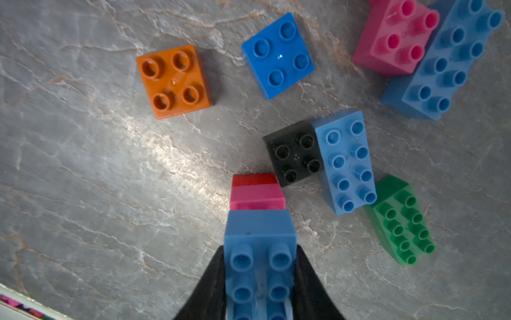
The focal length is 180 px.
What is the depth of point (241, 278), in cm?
7.3
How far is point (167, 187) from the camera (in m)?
0.13
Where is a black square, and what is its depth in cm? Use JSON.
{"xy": [291, 144], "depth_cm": 11.4}
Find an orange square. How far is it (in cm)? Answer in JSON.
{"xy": [171, 69], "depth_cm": 9.6}
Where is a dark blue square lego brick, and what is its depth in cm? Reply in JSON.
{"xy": [277, 56], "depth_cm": 10.0}
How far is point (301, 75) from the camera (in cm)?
10.4
